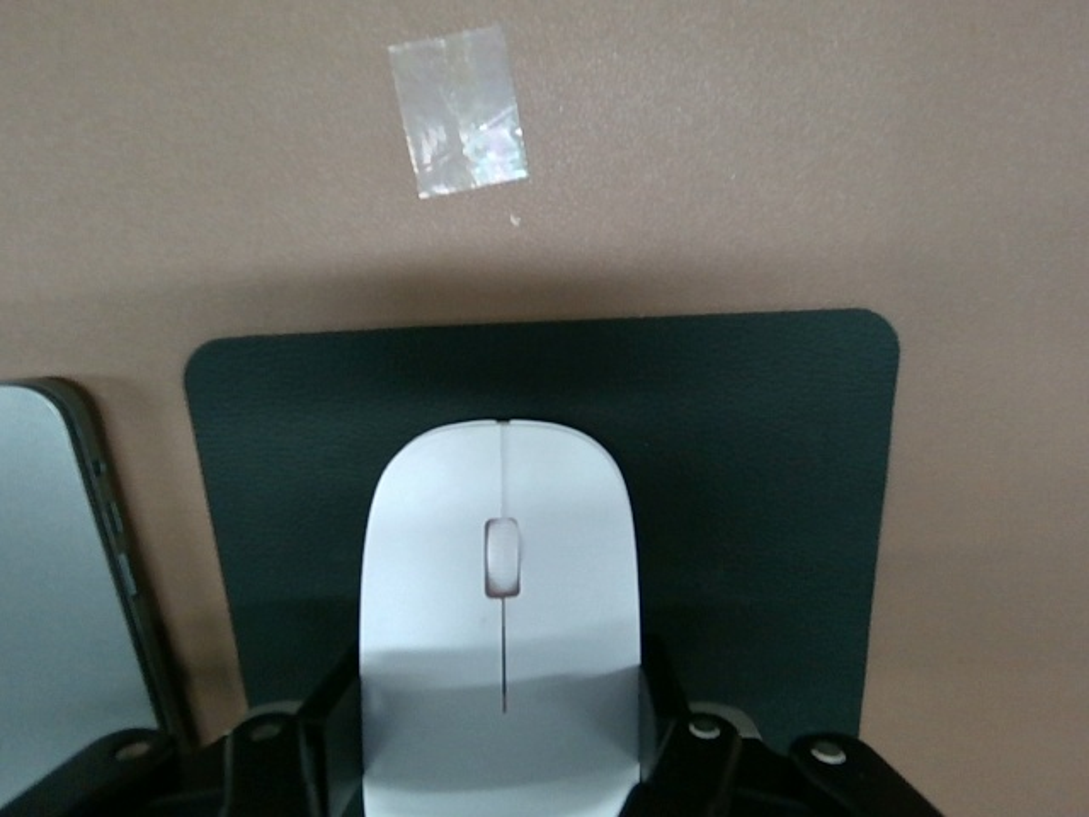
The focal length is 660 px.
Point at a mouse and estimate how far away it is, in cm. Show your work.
Pixel: (501, 579)
Edge pixels: (361, 618), (638, 618)
Size in pixels = 638 − 361 = 277 px
Real size ≈ 5.9 cm
Distance from the camera = focal length × real size / size in pixels = 660 × 5.9 / 277 = 14.1 cm
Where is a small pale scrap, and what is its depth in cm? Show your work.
Pixel: (455, 85)
Edge pixels: (404, 122), (516, 100)
Size in pixels = √((516 − 404)² + (122 − 100)²) = 114 px
Real size ≈ 2.3 cm
Distance from the camera = focal length × real size / size in pixels = 660 × 2.3 / 114 = 13.3 cm
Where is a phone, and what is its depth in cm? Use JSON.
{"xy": [89, 673], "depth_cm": 15.6}
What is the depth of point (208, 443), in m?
0.151
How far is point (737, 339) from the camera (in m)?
0.148
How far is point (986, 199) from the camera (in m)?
0.142
